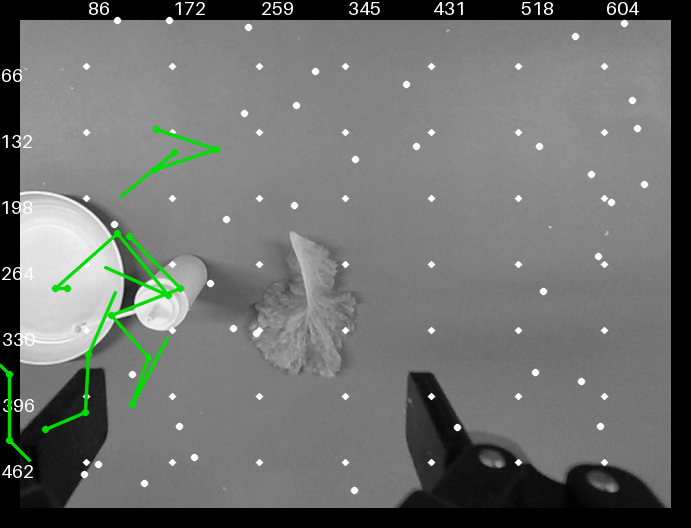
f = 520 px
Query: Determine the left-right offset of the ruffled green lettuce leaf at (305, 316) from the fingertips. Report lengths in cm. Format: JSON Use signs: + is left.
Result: {"left_cm": -2.6}
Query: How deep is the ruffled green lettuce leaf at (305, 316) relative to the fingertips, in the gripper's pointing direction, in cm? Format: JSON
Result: {"estimate_cm": 39.7}
